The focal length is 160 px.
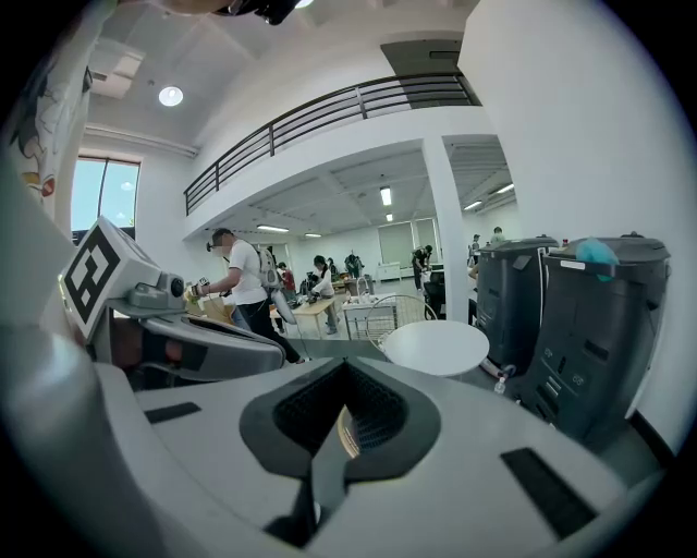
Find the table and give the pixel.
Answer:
[436,348]

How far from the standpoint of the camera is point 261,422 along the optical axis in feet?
0.158
